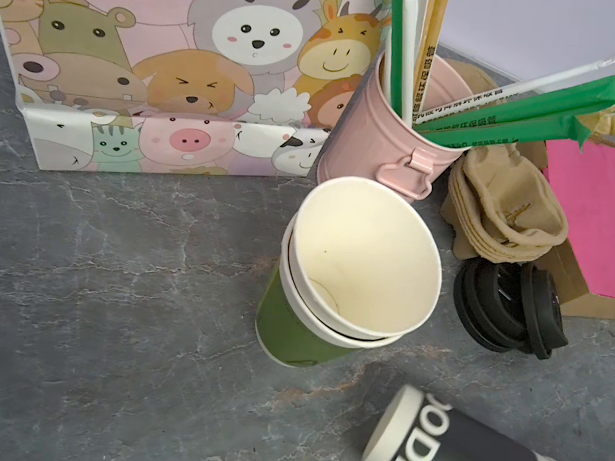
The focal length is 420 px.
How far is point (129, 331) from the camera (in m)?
0.28
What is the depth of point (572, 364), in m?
0.44
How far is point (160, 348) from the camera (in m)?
0.28
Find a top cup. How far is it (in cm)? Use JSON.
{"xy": [363, 243], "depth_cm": 27.4}
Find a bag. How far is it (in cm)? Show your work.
Position in the image: (194, 44)
Endpoints: (7, 51), (377, 51)
Span in the image = 377 - 7 = 370 px
True span: about 20.7 cm
Depth = focal length * true span / span in the image = 420 * 20.7 / 370 = 23.5 cm
